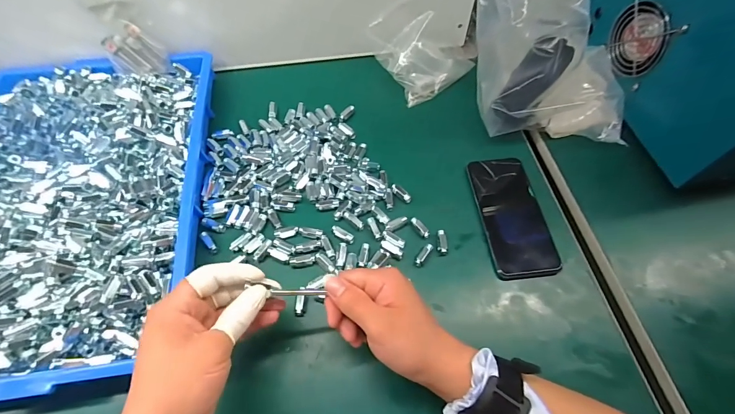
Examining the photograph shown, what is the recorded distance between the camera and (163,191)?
413 mm

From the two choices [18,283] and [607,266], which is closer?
[18,283]

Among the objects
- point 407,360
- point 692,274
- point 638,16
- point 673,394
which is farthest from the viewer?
point 638,16

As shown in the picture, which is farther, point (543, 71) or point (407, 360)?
point (543, 71)

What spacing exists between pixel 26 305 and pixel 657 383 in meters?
0.605

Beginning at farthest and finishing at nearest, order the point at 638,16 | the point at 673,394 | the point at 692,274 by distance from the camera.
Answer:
the point at 638,16 → the point at 692,274 → the point at 673,394

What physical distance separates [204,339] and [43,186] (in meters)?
0.288

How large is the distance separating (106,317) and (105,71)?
35.5 centimetres

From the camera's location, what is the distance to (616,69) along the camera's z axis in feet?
1.584

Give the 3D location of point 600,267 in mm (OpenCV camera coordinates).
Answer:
(260, 67, 406)

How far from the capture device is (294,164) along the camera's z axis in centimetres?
46.4

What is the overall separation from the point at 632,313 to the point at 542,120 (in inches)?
9.99

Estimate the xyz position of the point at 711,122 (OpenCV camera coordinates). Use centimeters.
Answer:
(37.8, -9.3, 40.1)

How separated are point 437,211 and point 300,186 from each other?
0.169m

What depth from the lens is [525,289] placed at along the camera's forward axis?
392 mm

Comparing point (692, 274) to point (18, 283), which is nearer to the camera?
point (18, 283)

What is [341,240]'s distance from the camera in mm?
415

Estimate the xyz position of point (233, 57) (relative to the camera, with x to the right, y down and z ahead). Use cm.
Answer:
(-20.1, -22.5, 54.7)

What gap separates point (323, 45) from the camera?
1.803ft

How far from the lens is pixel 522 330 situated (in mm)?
371

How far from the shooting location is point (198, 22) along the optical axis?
1.666 ft

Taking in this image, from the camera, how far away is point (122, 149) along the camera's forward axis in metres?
0.424

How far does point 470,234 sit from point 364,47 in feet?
1.049
